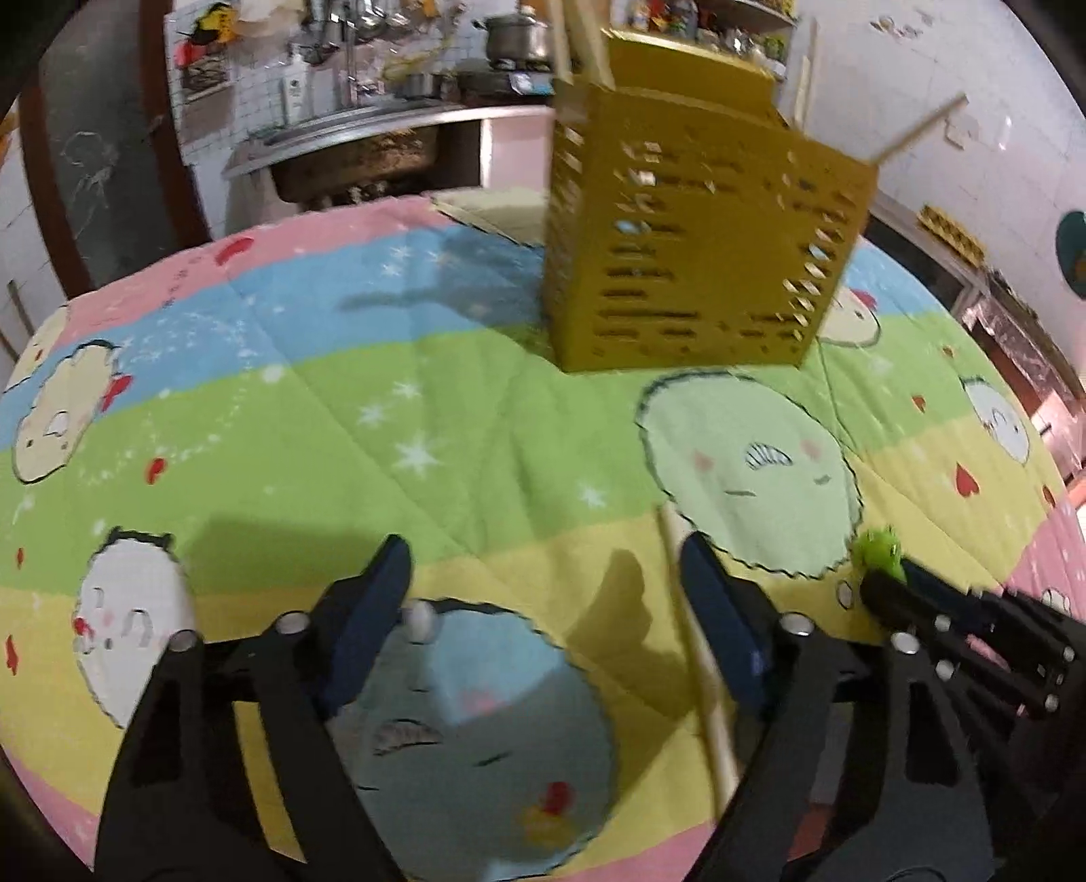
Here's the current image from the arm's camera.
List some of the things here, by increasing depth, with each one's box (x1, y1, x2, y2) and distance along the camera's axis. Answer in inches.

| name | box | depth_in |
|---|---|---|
| wooden chopstick | [659, 502, 741, 816] | 4.1 |
| small green object | [852, 526, 907, 583] | 5.1 |
| gold metal basket | [542, 30, 878, 371] | 5.7 |
| metal sink | [261, 96, 444, 147] | 30.3 |
| gas stove | [457, 67, 554, 104] | 36.0 |
| metal cooking pot | [393, 72, 447, 100] | 37.6 |

